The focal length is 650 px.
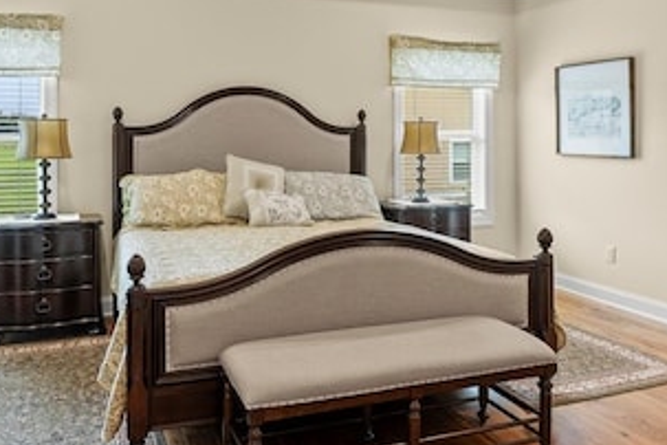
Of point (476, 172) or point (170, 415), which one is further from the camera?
point (476, 172)

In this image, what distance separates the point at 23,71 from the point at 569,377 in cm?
370

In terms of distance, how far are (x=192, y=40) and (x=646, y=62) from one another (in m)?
3.14

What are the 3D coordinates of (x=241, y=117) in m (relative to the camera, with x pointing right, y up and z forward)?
(-0.67, 0.76, 4.56)

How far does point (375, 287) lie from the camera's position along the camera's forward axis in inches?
107

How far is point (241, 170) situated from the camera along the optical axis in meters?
4.26

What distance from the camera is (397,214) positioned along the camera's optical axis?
193 inches

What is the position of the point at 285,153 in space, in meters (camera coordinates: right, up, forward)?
(-0.37, 0.52, 4.71)

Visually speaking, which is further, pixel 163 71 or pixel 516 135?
pixel 516 135

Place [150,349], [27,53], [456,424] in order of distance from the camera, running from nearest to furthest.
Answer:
[150,349] < [456,424] < [27,53]

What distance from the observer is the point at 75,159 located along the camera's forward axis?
4246mm

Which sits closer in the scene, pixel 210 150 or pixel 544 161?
pixel 210 150

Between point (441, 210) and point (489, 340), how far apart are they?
2342mm

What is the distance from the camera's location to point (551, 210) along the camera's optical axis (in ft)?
17.8

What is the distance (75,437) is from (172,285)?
87cm

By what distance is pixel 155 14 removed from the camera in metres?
4.31

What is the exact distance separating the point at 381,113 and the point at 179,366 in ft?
10.3

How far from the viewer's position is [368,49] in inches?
197

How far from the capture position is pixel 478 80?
5.37 m

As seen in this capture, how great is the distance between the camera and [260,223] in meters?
4.01

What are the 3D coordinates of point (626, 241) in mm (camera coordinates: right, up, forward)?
(2055, -106, 4801)

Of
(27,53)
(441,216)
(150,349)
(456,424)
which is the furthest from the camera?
(441,216)

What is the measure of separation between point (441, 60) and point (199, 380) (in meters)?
3.57
